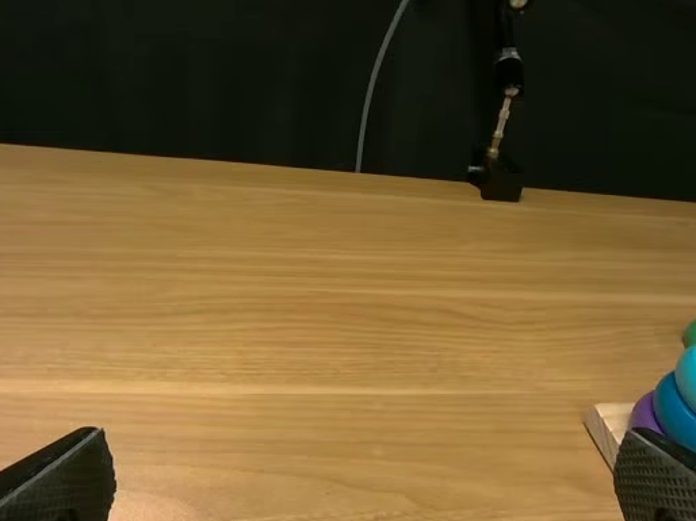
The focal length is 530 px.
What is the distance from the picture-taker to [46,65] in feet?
1.953

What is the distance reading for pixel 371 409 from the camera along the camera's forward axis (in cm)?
30.7

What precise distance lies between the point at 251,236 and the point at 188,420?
0.694 ft

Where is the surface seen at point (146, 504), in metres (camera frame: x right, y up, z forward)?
(-0.092, -0.112, 0.238)

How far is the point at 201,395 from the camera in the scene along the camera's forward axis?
0.980ft

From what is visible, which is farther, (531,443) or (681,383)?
(531,443)

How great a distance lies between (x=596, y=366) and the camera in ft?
1.208

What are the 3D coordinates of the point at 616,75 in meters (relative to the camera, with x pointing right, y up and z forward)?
(0.355, 0.245, 0.697)

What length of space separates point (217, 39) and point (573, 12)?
0.433 m

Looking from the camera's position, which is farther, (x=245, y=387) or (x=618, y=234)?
(x=618, y=234)

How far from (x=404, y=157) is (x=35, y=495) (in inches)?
25.57

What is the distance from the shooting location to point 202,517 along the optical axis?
23.5 centimetres

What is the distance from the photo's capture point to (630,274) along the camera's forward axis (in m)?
0.497

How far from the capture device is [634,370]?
0.369 metres

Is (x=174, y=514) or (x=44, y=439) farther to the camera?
(x=44, y=439)

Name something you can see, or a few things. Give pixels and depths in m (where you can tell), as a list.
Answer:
- dark curtain [190,52]: 0.602 m
- dark blue ring [689,424]

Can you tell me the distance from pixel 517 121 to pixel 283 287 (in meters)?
0.472

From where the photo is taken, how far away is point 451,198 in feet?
1.962
